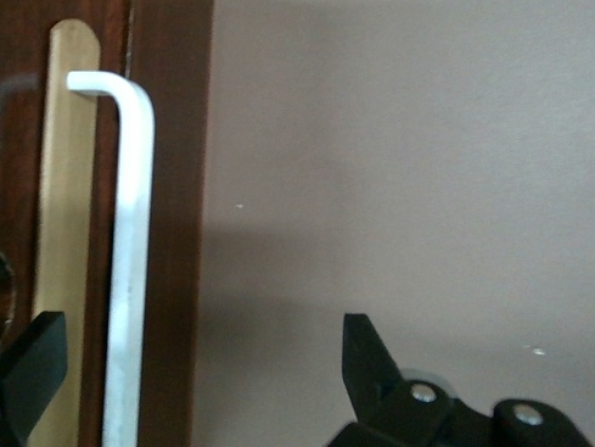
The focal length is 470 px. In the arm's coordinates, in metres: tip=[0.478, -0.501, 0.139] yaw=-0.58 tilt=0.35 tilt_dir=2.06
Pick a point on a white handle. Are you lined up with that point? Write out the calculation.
White handle: at (136, 112)
Where the gripper would land: (289, 271)
Offset right in the picture ≈ -0.026 m
Offset up in the picture ≈ 0.081 m
Picture right, in the arm's axes = (cos(yaw), sin(yaw)) = (cos(-0.58), sin(-0.58)) = (0.836, -0.548)
Picture up, in the arm's axes = (-sin(yaw), cos(yaw)) = (0.548, 0.836)
Move = offset right · picture right + offset up · picture up = -0.026 · (0.836, -0.548) + 0.081 · (0.548, 0.836) = (0.023, 0.082) m
Goal = tip + move = (0.478, -0.501) + (0.023, 0.082) = (0.501, -0.419) m
Length of the move = √(0.023² + 0.082²) = 0.085 m
Lined up (within 0.02 m)? 0.085 ≥ 0.02, so no
